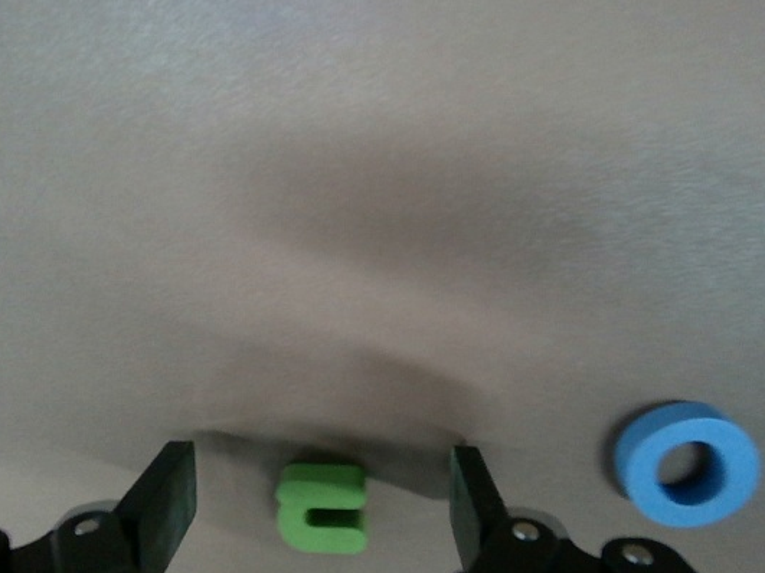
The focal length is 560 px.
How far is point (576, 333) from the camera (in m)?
0.143
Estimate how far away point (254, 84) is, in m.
0.132
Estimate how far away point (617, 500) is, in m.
0.154
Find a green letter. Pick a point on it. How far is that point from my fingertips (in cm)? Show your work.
Where the fingertips would meet: pixel (322, 482), depth ≈ 16.4 cm
Green letter: pixel (321, 507), depth ≈ 15.1 cm
Forward = object depth − fingertip depth = 15.1 − 16.4 = -1.3 cm
Right of the fingertips ≈ 0.1 cm
Down from the fingertips ≈ 0.2 cm
Total distance = √(forward² + right² + down²) = √((-1.3)² + 0.1² + 0.2²) = 1.3 cm
